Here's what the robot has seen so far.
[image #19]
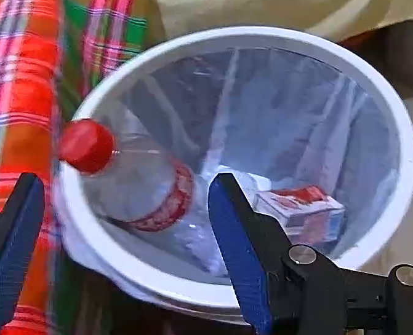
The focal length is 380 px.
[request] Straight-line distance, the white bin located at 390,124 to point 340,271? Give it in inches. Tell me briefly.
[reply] About 7.7 inches, straight-line.
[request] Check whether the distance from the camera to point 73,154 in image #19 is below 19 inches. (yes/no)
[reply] yes
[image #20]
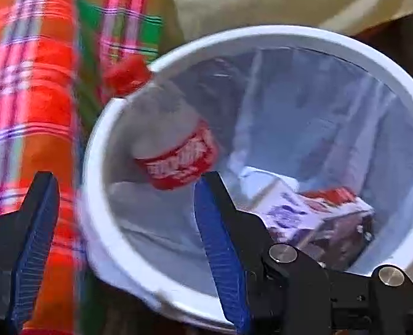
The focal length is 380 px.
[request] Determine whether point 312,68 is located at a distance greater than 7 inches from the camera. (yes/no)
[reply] yes
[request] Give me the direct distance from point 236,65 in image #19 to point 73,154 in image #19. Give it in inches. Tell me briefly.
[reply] Straight line: 7.7 inches.
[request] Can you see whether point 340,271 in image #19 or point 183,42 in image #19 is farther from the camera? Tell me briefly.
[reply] The more distant is point 183,42 in image #19.
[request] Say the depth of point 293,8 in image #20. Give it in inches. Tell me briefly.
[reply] About 23.9 inches from the camera.
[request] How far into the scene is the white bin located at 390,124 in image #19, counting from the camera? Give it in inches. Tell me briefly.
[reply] About 9.7 inches.
